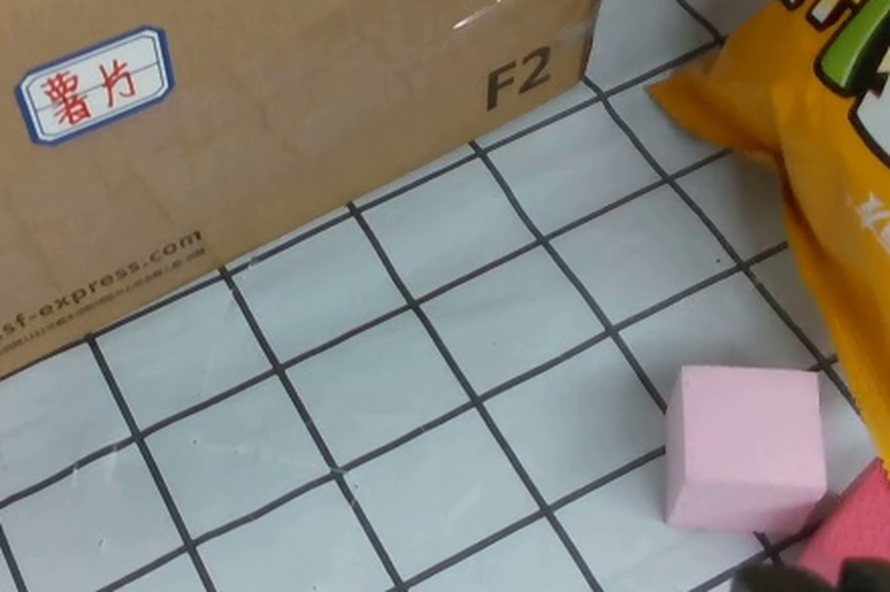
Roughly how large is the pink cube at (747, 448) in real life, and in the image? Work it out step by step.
Actual size: about 4.6 cm
Edge pixels: (745, 529), (749, 368)
Apparent size = sqrt((749 - 745)^2 + (529 - 368)^2) = 161 px
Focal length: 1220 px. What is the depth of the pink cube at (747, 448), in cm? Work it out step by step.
Distance = focal length * actual size / apparent size = 1220 * 4.6 / 161 = 34.9 cm
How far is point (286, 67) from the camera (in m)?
0.338
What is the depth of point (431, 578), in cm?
35.6
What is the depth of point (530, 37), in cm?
39.4
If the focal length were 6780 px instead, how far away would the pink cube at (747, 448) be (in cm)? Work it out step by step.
Distance = focal length * actual size / apparent size = 6780 * 4.6 / 161 = 193.7 cm
